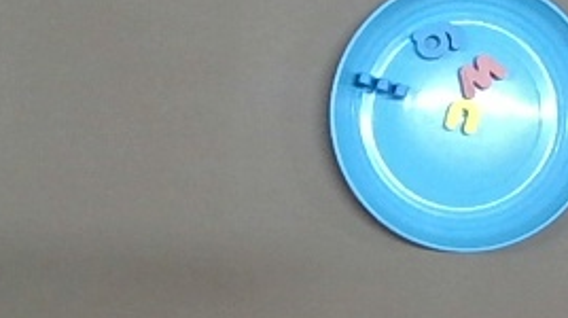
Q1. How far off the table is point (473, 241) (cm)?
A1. 1.8

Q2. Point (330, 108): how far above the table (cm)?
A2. 2.4

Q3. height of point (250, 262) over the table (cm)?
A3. 0.0

